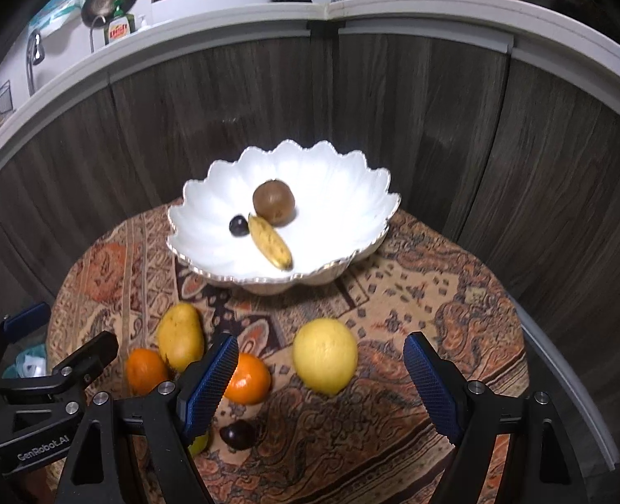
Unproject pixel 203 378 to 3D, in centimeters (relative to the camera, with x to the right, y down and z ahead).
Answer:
(-3.9, 4.4, 7.7)

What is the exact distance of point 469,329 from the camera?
0.223m

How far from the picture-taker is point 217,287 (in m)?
0.284

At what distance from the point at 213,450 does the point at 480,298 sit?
31.8cm

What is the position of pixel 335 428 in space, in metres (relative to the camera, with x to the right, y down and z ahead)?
(0.019, 0.145, 0.172)

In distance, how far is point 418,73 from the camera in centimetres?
28.2

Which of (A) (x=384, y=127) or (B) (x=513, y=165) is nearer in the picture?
(B) (x=513, y=165)

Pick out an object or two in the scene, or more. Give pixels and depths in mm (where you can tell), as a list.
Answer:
- white counter (234, 27)
- dark plum (238, 433): 154 mm
- yellow lemon (325, 355): 175 mm
- white scalloped bowl (341, 180): 369 mm

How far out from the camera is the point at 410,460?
14.2 centimetres

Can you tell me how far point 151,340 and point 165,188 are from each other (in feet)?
1.144

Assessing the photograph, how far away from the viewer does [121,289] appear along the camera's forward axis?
0.286 m

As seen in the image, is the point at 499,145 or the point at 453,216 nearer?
the point at 499,145

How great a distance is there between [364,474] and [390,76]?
511 mm

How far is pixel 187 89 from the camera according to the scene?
0.359 meters

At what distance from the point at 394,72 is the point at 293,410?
46.9cm

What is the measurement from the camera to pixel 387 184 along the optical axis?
307 millimetres

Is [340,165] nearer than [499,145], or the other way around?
[499,145]

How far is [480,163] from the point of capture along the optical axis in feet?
0.880
